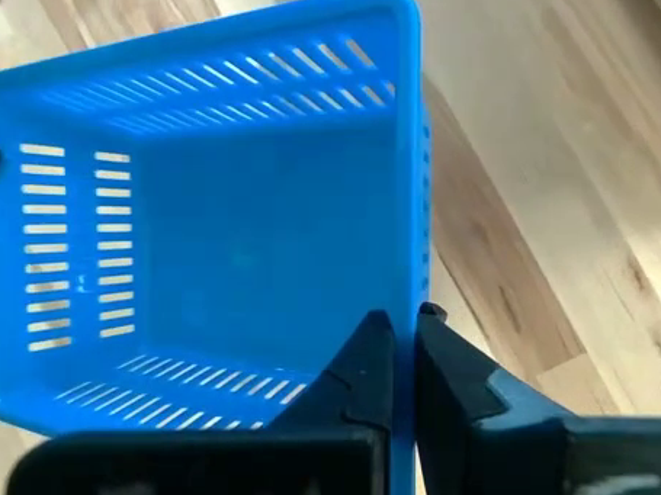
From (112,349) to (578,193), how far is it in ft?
0.776

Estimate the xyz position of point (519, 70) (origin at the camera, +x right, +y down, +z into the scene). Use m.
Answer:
(0.099, -0.093, 0.241)

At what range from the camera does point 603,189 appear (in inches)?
9.20

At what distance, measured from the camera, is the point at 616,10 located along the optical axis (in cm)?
22.9

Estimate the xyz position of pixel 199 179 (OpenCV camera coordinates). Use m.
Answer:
(-0.056, -0.030, 0.207)

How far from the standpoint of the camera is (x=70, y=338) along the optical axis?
19.6 cm

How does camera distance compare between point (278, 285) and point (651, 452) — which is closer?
point (651, 452)

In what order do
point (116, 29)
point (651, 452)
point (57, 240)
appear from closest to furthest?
point (651, 452), point (57, 240), point (116, 29)

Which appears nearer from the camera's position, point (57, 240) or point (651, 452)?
point (651, 452)

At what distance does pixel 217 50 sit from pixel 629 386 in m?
0.248

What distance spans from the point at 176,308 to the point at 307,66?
12.8 centimetres

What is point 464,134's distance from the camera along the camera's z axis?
0.818ft

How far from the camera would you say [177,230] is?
8.38 inches

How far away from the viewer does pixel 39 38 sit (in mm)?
313

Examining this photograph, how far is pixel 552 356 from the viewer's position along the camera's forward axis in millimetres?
243

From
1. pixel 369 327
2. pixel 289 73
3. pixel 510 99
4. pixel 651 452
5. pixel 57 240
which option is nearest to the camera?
pixel 651 452

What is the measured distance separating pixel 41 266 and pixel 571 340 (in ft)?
0.815

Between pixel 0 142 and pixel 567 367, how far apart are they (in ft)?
0.894

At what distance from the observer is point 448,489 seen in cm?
7.0

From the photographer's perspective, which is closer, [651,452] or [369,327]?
[651,452]

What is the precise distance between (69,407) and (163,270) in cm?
6.7

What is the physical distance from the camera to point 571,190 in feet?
0.779

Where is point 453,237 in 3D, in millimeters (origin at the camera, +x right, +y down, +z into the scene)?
(67, -6, 253)
